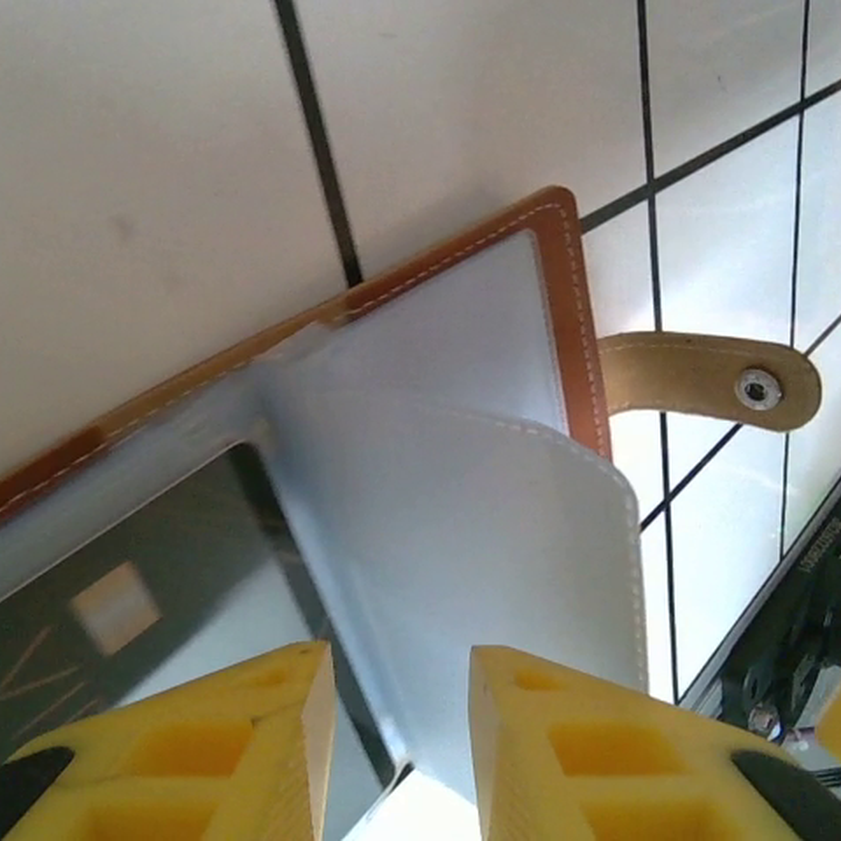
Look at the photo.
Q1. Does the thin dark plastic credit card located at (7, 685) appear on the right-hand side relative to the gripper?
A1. nope

